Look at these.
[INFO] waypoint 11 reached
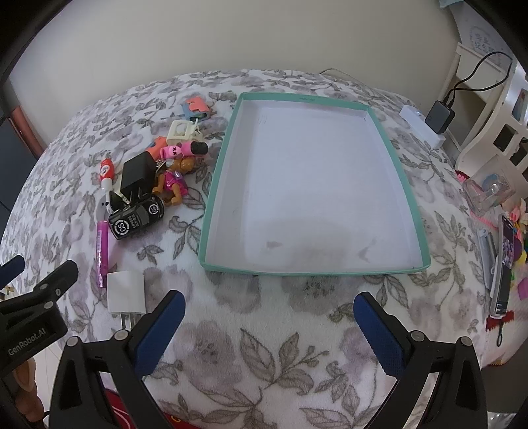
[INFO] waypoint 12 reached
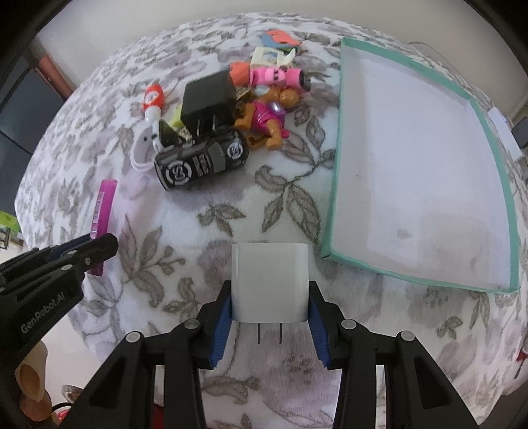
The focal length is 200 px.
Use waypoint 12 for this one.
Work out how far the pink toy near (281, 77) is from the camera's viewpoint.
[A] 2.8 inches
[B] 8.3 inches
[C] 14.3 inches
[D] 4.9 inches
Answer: D
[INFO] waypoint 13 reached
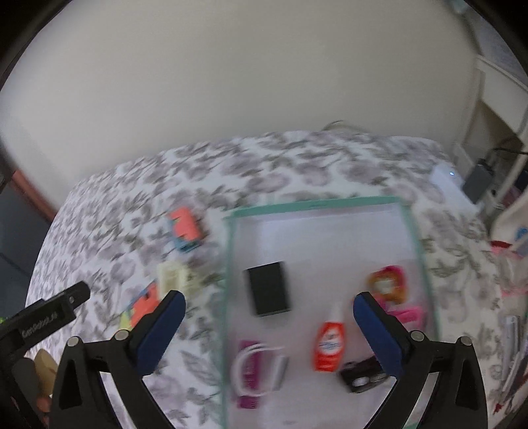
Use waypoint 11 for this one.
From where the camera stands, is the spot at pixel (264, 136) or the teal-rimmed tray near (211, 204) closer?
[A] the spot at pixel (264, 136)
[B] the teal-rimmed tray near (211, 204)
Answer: B
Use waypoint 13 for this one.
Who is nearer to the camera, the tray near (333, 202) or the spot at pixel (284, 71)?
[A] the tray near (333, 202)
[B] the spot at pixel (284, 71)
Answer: A
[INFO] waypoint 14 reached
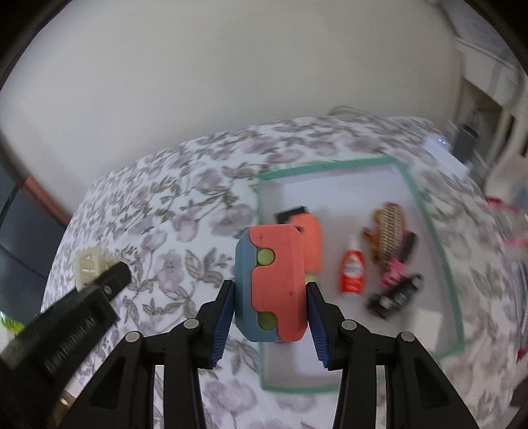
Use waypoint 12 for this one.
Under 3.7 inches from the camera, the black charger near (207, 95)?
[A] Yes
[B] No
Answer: B
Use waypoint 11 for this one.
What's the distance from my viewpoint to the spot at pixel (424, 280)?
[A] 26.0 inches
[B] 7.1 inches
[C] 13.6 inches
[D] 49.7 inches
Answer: B
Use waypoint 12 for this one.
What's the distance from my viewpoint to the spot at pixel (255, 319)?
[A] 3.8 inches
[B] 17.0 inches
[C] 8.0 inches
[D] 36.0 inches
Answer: A
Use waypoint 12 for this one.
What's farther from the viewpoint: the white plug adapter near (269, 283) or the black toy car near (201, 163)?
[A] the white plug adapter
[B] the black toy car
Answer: B
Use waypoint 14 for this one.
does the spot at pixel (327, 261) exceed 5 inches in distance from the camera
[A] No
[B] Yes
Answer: B
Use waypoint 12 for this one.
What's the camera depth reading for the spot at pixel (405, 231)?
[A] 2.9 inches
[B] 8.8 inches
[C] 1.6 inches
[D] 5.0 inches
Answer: D
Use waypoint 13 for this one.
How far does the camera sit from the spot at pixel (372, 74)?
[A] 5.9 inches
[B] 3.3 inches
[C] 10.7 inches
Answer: C
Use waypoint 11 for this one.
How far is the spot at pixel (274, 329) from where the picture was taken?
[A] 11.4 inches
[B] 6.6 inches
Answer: B
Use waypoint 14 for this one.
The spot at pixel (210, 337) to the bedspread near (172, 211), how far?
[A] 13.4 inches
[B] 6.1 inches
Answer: A
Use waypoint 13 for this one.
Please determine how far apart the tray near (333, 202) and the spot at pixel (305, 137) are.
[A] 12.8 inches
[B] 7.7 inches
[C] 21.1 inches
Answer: B
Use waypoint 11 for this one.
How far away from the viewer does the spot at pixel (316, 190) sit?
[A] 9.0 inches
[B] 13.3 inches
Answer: A
